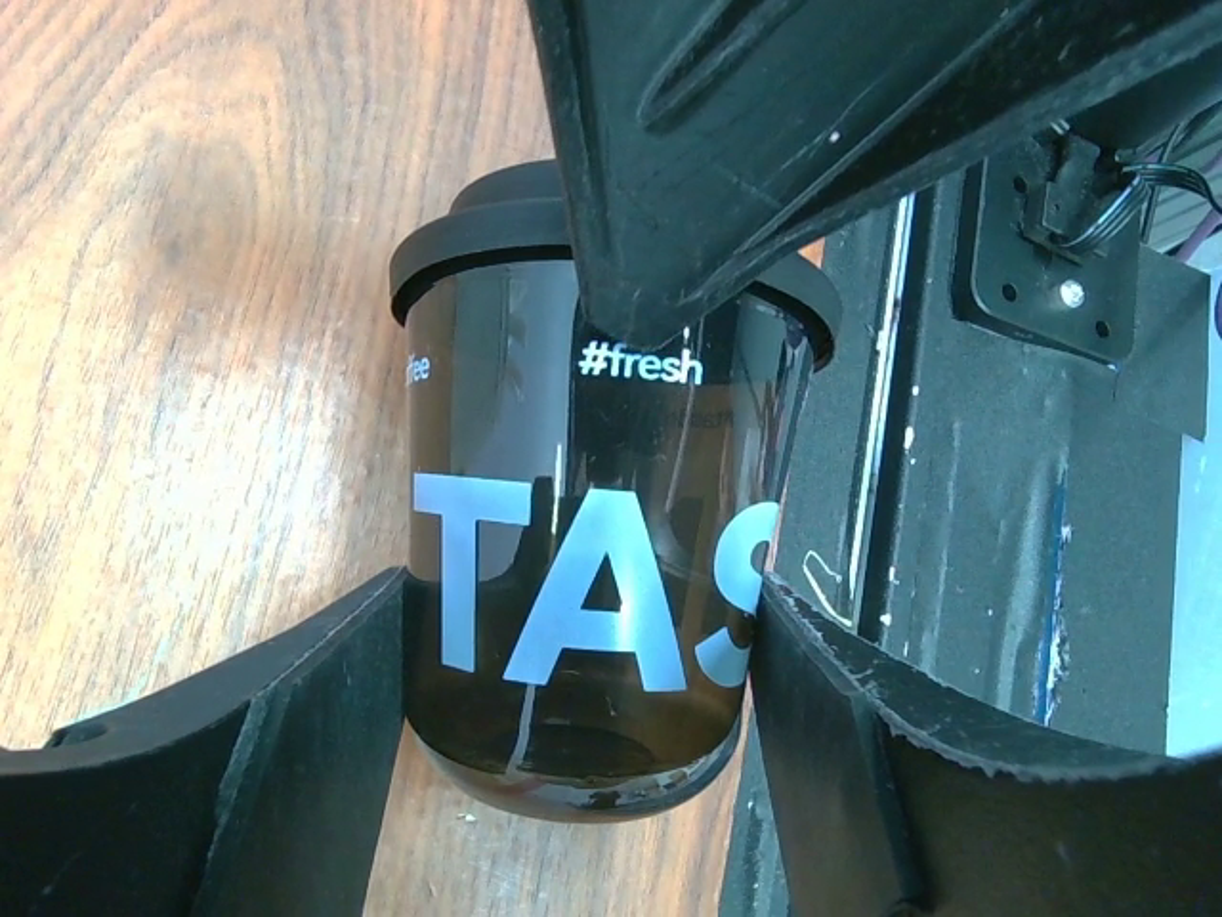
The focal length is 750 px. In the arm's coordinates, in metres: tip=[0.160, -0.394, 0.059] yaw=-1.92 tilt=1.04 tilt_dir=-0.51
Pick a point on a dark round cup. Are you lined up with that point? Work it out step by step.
Dark round cup: pixel (600, 478)
Where the gripper would land, going straight down: (582, 587)
Error right in the image ~ -0.007 m, after correcting for the viewing angle (in raw pixels, the point is right of the landing spot)
Error up in the image ~ 0.016 m
Image right, in the arm's axes = (cos(yaw), sin(yaw)) = (cos(-1.92), sin(-1.92)) = (-0.342, -0.940)
Image up, in the arm's axes = (-sin(yaw), cos(yaw)) = (0.940, -0.342)
Move = error right * image right + error up * image up = -0.007 * (-0.342, -0.940) + 0.016 * (0.940, -0.342) = (0.017, 0.001) m
New position = tip + move = (0.160, -0.394) + (0.017, 0.001) = (0.177, -0.393) m
Length of the move = sqrt(0.017**2 + 0.001**2) = 0.017 m
Lined up (within 0.02 m)? 0.017 < 0.02, so yes
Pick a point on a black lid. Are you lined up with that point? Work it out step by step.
Black lid: pixel (506, 218)
Where the gripper would land, going straight down: (582, 587)
Error right in the image ~ -0.022 m
Error up in the image ~ 0.053 m
Image right, in the arm's axes = (cos(yaw), sin(yaw)) = (cos(-1.92), sin(-1.92)) = (-0.342, -0.940)
Image up, in the arm's axes = (-sin(yaw), cos(yaw)) = (0.940, -0.342)
Move = error right * image right + error up * image up = -0.022 * (-0.342, -0.940) + 0.053 * (0.940, -0.342) = (0.057, 0.003) m
New position = tip + move = (0.160, -0.394) + (0.057, 0.003) = (0.217, -0.391) m
Length of the move = sqrt(0.057**2 + 0.003**2) = 0.057 m
Lined up (within 0.02 m)? 0.057 >= 0.02, so no
